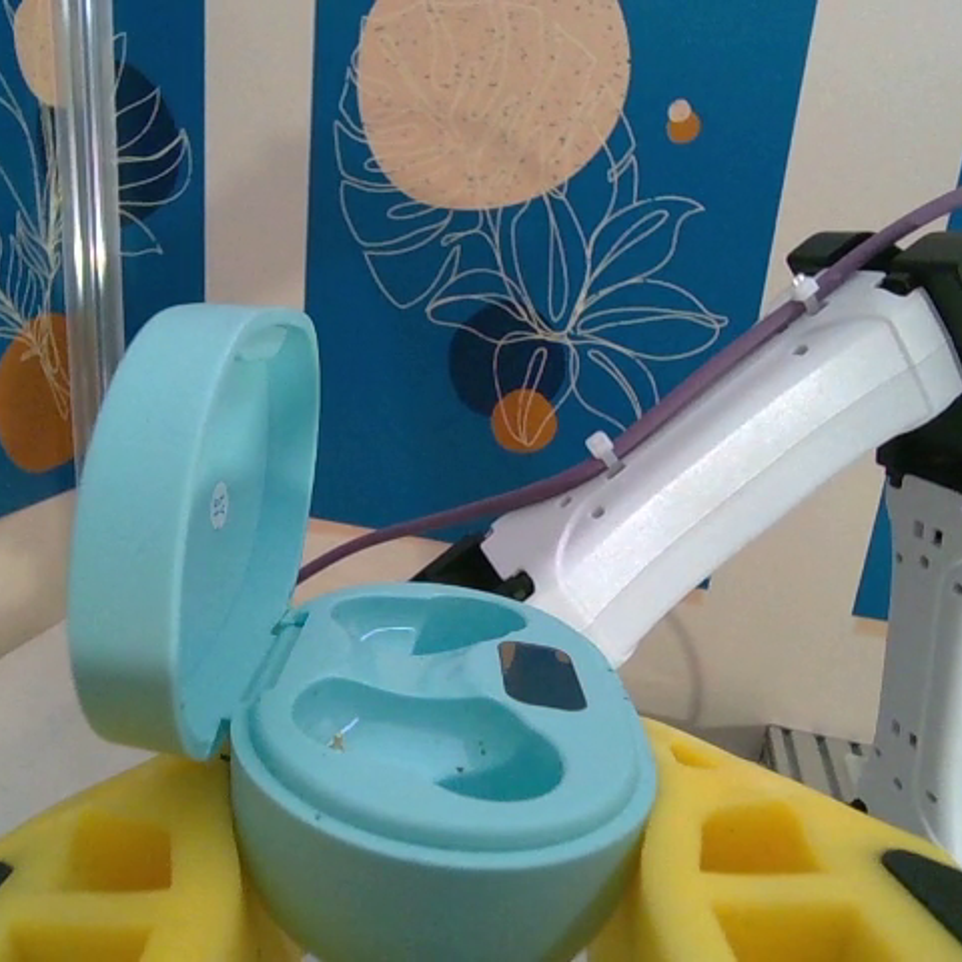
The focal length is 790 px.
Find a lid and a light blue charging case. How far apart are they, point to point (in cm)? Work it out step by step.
Lid: pixel (139, 626), depth ≈ 6.6 cm
Light blue charging case: pixel (441, 760), depth ≈ 7.9 cm
Offset across the image ≈ 3.0 cm
Depth offset = 7.9 - 6.6 = 1.3 cm
Distance = sqrt(offset across the image^2 + depth offset^2) = sqrt(3.0^2 + 1.3^2) = 3.3 cm
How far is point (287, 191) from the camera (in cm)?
75.4
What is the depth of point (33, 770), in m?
0.61
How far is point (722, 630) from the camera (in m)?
0.73
